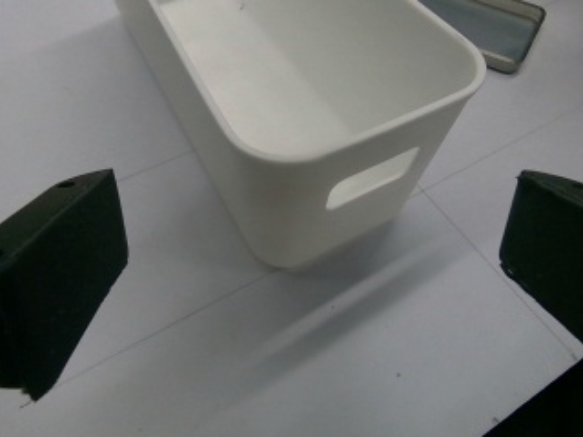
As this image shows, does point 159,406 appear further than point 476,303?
No

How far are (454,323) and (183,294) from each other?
0.13 m

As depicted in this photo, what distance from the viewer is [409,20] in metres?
0.16

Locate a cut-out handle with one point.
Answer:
[370,179]

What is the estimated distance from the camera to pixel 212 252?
0.20 metres

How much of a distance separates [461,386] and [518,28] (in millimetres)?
277

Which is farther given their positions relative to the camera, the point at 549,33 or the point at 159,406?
the point at 549,33

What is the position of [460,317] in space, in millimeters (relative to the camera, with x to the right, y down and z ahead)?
(80, 47, 188)

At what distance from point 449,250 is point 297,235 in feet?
0.30

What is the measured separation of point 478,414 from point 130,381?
0.491ft

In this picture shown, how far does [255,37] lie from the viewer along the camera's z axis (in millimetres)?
290

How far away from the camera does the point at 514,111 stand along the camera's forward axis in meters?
0.26

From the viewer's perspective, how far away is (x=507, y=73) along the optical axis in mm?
279

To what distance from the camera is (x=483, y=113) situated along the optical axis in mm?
258

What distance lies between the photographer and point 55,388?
6.63 inches

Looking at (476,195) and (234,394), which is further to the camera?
(476,195)

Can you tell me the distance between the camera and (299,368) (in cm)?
17.4

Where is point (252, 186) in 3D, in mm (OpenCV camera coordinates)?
(-13, -11, 131)
